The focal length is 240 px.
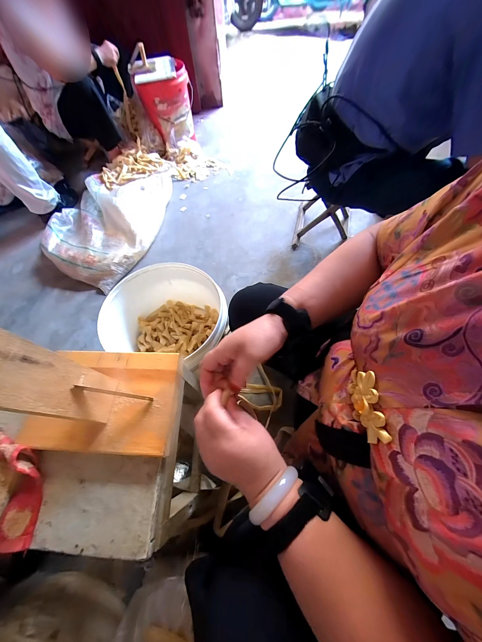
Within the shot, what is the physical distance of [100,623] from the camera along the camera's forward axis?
1.603 feet

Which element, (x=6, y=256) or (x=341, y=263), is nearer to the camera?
(x=341, y=263)

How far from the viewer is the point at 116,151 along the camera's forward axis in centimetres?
137.4

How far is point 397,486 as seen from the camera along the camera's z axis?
182 millimetres

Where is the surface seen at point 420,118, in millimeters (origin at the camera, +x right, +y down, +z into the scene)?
(427, -481, 560)

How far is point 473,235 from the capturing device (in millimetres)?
193

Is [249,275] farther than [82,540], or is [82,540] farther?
[249,275]

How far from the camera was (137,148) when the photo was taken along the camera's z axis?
133.9cm

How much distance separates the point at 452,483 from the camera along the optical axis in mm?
158

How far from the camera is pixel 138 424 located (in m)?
0.323

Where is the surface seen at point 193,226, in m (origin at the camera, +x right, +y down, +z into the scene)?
(-0.242, -0.476, 1.191)

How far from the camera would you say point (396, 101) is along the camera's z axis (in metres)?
0.554

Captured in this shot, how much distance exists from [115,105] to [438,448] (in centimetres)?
202.9

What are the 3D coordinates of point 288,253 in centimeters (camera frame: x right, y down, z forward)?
(22.1, -31.5, 109.7)

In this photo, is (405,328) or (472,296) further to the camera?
(405,328)

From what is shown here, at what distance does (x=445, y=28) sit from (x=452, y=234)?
0.593 meters

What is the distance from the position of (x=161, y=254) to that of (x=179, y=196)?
446 millimetres

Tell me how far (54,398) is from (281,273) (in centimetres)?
89.1

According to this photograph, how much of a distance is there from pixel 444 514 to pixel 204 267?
994 millimetres

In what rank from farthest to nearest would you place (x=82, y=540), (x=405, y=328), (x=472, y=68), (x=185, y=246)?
(x=185, y=246), (x=472, y=68), (x=82, y=540), (x=405, y=328)

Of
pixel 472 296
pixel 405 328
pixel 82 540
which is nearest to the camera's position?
pixel 472 296

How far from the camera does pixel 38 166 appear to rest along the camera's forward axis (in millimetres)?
1298

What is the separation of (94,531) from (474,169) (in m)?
0.573
